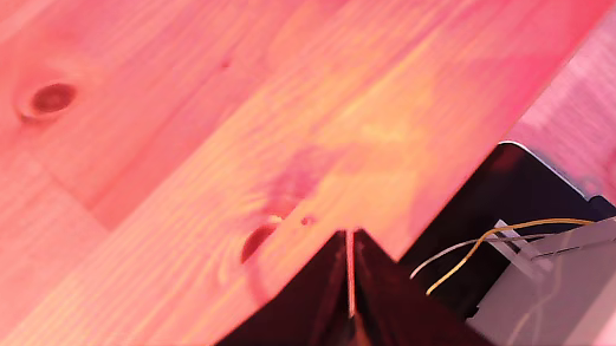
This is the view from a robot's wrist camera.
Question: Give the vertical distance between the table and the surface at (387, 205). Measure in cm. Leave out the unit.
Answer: 0.0

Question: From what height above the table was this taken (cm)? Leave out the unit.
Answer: 20.8

